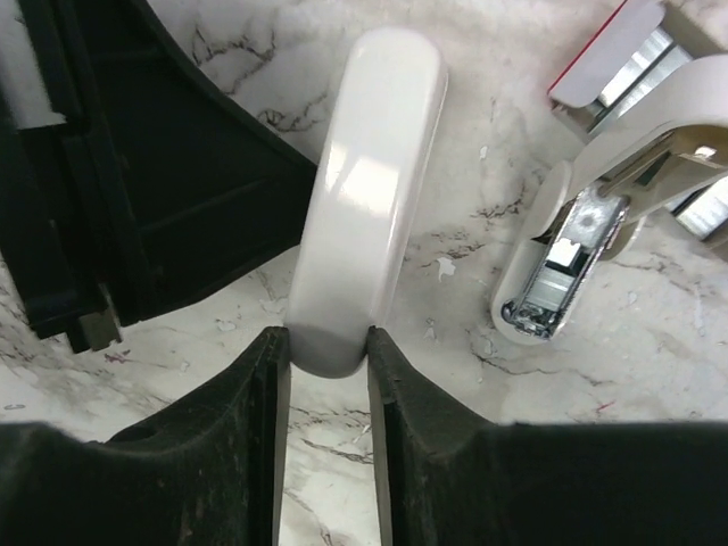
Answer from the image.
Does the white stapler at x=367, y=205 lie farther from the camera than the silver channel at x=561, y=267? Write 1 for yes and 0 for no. 0
